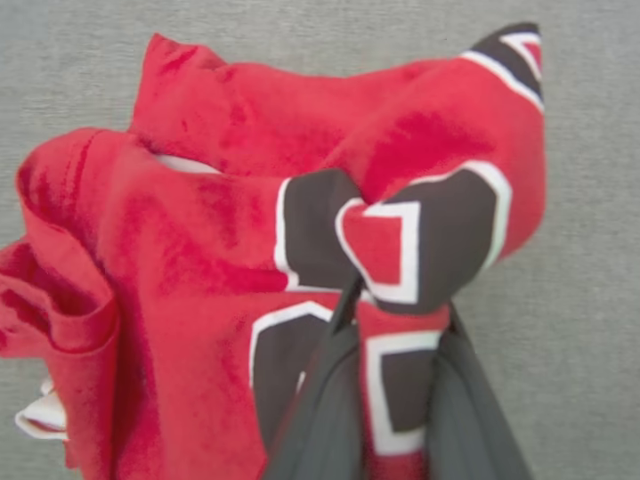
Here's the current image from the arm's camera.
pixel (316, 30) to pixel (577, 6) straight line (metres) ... 0.136
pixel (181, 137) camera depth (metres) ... 0.191
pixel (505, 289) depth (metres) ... 0.183
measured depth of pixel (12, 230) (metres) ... 0.224
